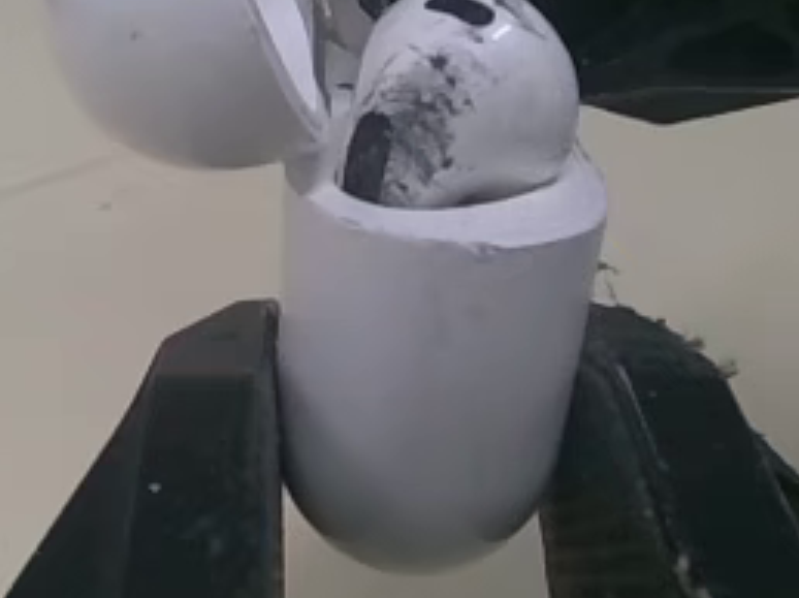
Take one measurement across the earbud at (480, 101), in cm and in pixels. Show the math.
True size ≈ 1.3 cm
Opposite edges: (360, 79), (576, 120)
Size in pixels = √((576 - 360)² + (120 - 79)²) = 220 px
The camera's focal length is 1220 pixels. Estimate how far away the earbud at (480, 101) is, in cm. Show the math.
Depth = focal length · true size / size in pixels = 1220 · 1.3 / 220 = 7.2 cm
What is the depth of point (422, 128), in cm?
7.2
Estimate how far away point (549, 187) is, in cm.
7.4
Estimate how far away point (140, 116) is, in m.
0.08
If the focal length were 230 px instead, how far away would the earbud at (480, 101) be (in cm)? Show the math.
Depth = focal length · true size / size in pixels = 230 · 1.3 / 220 = 1.4 cm
